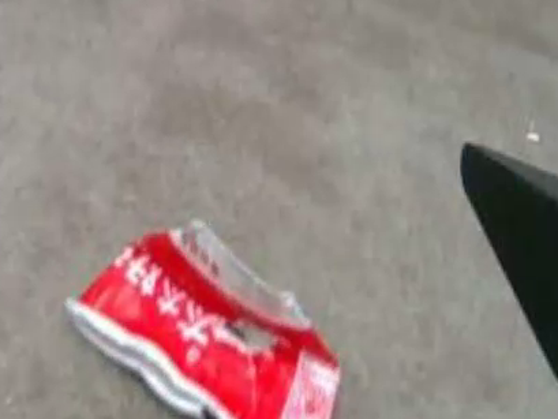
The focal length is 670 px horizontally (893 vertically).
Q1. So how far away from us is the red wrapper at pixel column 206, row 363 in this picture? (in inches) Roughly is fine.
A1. 16in

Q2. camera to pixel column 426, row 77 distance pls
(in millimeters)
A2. 715mm

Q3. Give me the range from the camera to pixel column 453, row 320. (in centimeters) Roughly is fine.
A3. 49cm

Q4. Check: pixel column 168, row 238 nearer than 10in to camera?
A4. nope

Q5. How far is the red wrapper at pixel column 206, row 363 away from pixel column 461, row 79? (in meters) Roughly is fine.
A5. 0.42m

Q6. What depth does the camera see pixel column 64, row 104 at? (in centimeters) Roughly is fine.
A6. 58cm

